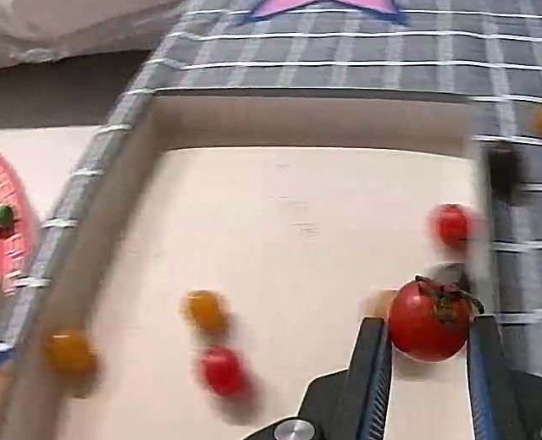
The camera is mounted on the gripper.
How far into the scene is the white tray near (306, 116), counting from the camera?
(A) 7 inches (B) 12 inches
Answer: (B) 12 inches
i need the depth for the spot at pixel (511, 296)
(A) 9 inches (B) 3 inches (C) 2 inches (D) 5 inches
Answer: (A) 9 inches
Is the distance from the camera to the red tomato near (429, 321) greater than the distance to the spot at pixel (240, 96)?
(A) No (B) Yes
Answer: (A) No
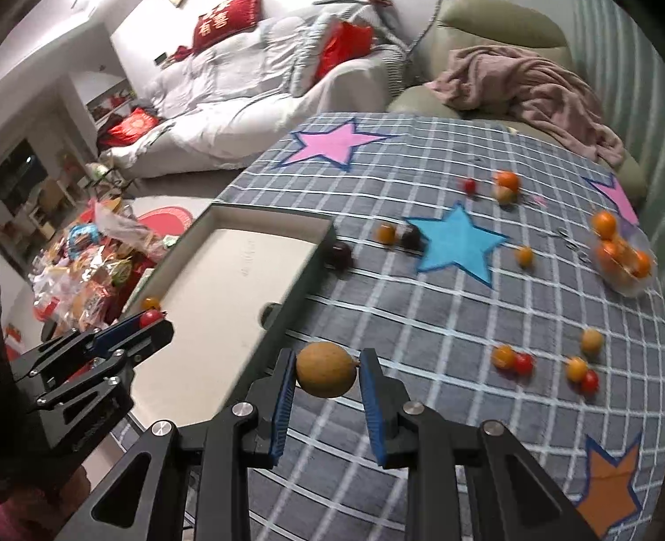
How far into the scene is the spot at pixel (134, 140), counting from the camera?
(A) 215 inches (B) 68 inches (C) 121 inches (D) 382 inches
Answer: (B) 68 inches
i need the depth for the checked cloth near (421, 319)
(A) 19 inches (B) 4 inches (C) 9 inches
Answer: (C) 9 inches
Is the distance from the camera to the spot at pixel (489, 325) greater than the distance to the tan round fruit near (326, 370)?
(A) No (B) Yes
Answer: (B) Yes
